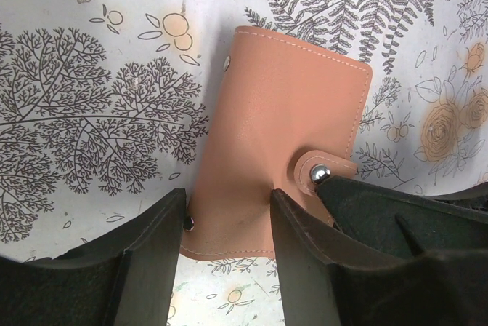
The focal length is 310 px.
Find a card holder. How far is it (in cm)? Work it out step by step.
Position in the image: (293, 87)
Edge pixels: (255, 255), (308, 44)
Span in the image = √((308 - 255)² + (255 - 44)²) = 218 px
Real span ≈ 10.3 cm
Depth = focal length × real span / span in the image = 310 × 10.3 / 218 = 14.6 cm
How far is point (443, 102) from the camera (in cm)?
21.4
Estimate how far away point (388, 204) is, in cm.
13.7
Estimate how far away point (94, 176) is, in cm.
13.5
